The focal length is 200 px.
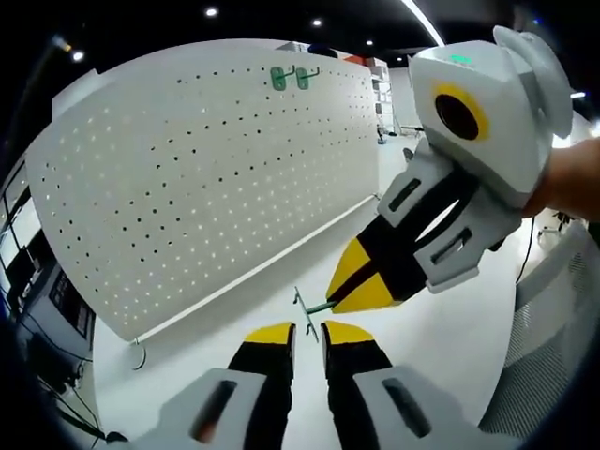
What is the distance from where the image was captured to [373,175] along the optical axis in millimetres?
517

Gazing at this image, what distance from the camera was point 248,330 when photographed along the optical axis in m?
0.246

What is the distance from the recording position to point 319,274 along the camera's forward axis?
1.068 feet

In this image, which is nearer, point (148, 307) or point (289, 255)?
point (148, 307)

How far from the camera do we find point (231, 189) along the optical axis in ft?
0.887

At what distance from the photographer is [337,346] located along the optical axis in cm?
7.4

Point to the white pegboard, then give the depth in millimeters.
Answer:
(206, 169), 235 millimeters

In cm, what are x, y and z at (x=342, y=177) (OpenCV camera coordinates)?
(8.4, -11.7, 43.0)

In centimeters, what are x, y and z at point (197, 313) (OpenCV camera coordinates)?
(-18.0, 14.0, 27.6)

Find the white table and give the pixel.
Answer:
(450, 327)

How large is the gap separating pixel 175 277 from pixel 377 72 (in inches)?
206.87

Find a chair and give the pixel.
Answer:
(554, 366)

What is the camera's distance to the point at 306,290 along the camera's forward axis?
30.0 centimetres

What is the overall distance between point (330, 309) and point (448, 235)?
0.212 metres

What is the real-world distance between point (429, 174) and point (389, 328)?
7.97 inches

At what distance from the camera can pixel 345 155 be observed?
40.9 cm

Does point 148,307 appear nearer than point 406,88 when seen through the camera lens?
Yes

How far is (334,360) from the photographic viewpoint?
63 mm

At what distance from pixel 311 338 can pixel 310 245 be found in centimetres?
20.1

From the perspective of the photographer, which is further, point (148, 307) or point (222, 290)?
point (222, 290)
